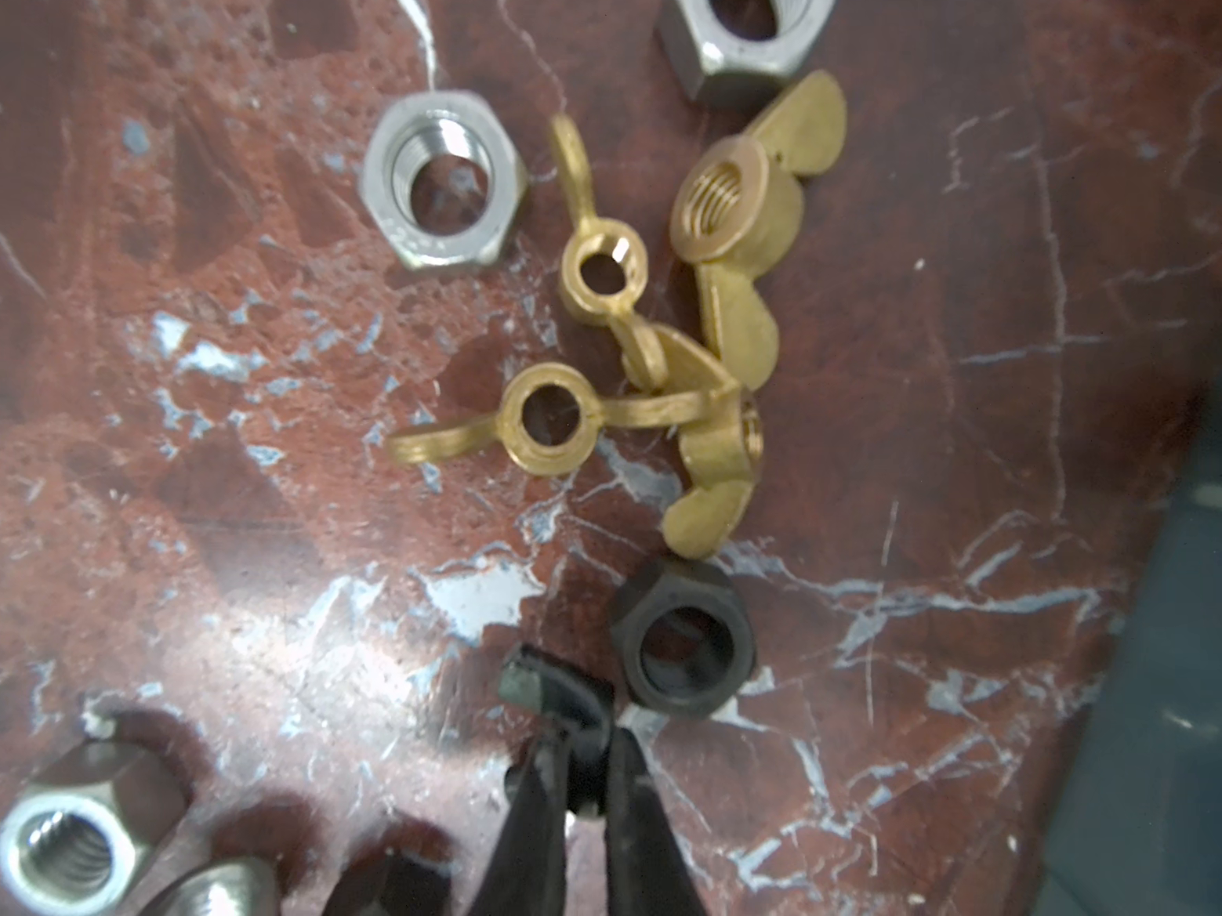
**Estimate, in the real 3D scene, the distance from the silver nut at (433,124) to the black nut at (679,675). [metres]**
0.10 metres

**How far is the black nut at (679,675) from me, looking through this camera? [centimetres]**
10 centimetres

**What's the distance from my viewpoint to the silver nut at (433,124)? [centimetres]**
8 centimetres

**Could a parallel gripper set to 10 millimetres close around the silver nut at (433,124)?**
no

